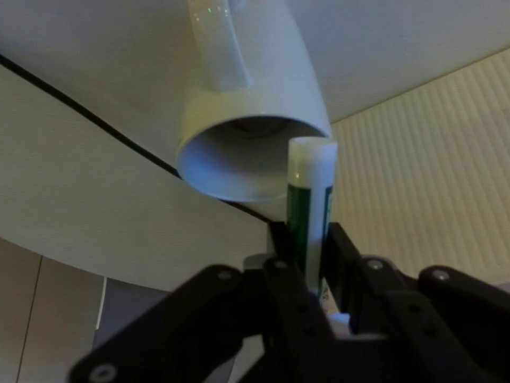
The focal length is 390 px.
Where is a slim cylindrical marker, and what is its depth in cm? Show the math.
Location: (312, 153)
Edges: (287, 213), (329, 216)
Apparent size = √((329 - 287)² + (216 - 213)²) = 42 px
Real size ≈ 1.6 cm
Distance = focal length · real size / apparent size = 390 · 1.6 / 42 = 14.9 cm
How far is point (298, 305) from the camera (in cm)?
9.8
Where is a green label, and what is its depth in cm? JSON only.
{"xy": [298, 193], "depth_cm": 14.6}
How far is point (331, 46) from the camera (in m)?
0.270
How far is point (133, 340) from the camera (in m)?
0.092
